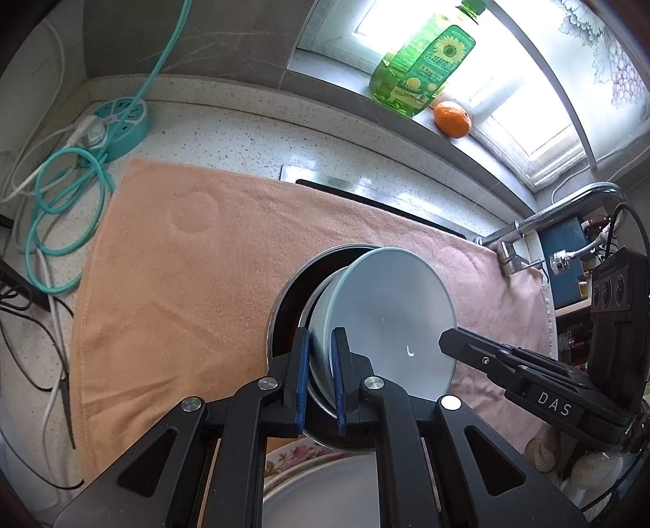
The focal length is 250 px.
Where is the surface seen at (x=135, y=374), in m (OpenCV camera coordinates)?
(-0.145, 0.082, 0.144)

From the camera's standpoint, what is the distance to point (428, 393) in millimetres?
138

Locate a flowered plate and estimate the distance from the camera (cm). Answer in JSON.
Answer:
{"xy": [292, 463], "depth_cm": 14.9}

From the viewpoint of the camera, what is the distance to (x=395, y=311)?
0.16 m

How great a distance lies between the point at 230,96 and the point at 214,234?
0.782ft

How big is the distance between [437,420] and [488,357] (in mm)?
88

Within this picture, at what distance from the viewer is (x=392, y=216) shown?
29.6 centimetres

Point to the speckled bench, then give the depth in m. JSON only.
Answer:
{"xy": [227, 134], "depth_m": 0.292}

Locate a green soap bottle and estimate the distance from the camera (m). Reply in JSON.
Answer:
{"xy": [422, 73], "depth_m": 0.242}

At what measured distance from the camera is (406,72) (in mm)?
247

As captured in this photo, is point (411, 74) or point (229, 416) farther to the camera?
point (411, 74)

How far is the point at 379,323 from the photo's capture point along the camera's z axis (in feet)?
0.51

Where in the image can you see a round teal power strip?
(122, 126)

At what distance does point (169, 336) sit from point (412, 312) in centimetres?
18.2

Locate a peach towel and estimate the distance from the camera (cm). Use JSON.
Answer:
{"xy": [183, 284], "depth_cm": 18.3}

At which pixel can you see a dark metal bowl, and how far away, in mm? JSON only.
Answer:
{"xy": [292, 292], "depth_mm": 143}

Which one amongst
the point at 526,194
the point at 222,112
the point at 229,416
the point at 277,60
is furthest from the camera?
the point at 526,194

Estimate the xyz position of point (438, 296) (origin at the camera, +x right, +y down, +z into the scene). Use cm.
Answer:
(8.2, 1.8, 15.8)

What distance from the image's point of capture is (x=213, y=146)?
27.6 centimetres

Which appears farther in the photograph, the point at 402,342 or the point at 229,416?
the point at 402,342

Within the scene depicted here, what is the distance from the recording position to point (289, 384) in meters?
0.08

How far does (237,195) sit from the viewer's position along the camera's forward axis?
0.753 feet

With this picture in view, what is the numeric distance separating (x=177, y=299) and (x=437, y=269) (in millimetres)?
298
